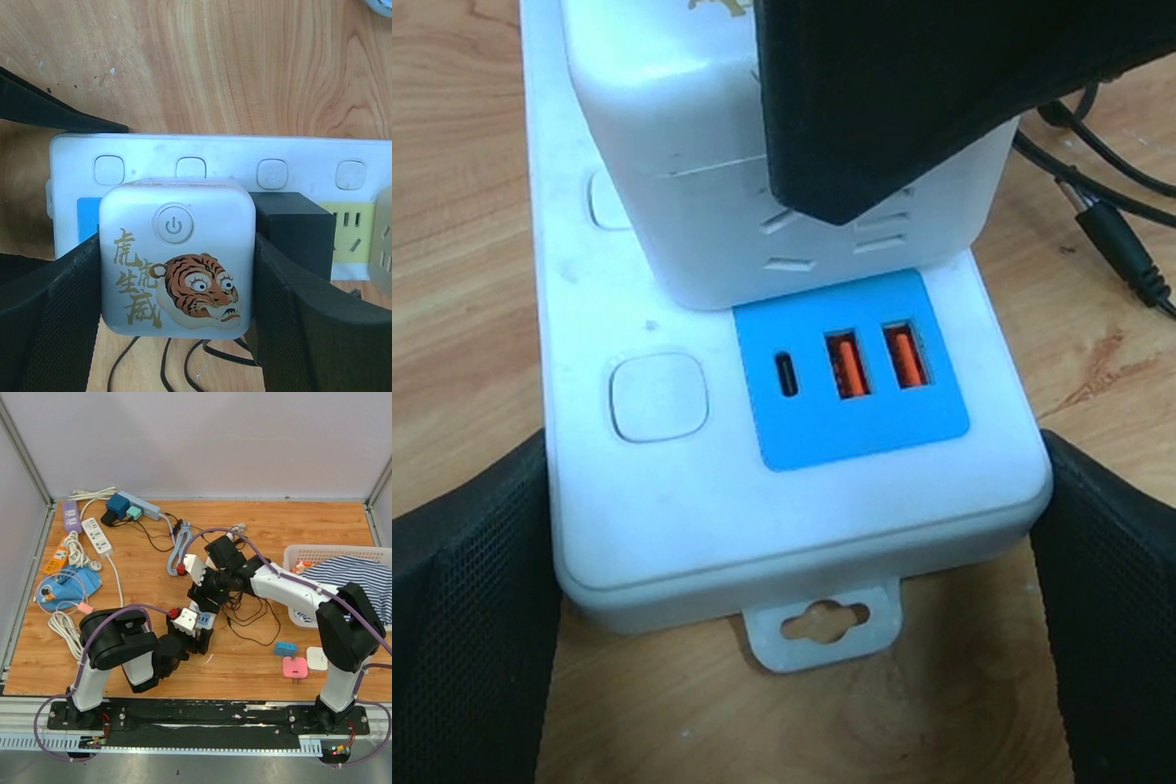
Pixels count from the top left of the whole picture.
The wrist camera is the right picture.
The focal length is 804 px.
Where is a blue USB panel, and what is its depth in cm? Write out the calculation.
Position in the image: (852, 371)
Opposite edges: (748, 393), (947, 350)
Size in the image = sqrt((947 - 748)^2 + (393 - 350)^2) = 204 px
Actual size: about 3.2 cm
Depth = focal length * actual size / size in the image = 804 * 3.2 / 204 = 12.6 cm
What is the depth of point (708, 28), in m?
0.084
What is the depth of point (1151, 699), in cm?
9.4
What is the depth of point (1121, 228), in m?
0.174
